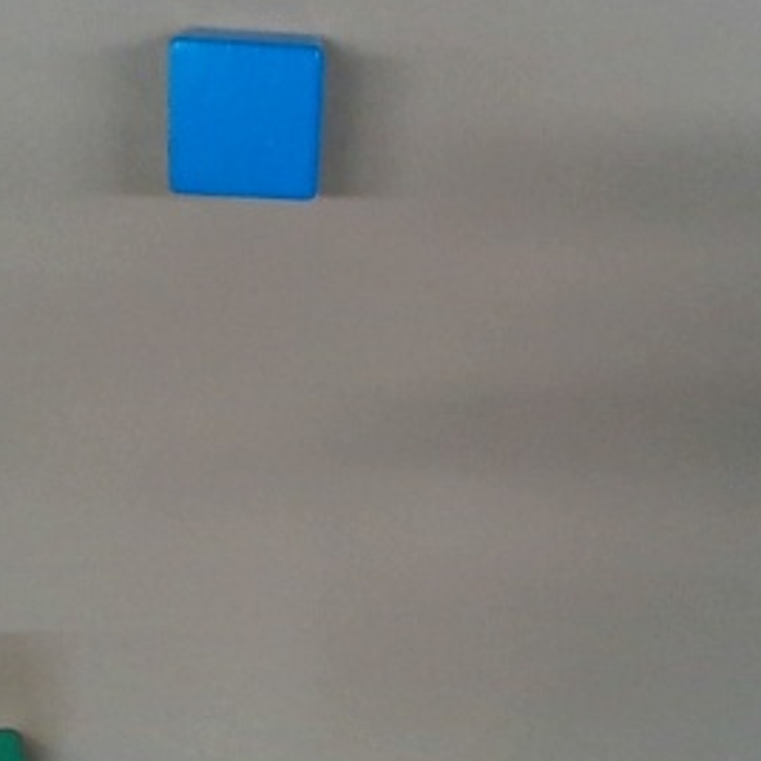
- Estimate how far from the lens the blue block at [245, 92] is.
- That's 35.5 centimeters.
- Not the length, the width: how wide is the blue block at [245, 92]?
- 5.0 centimeters or so.
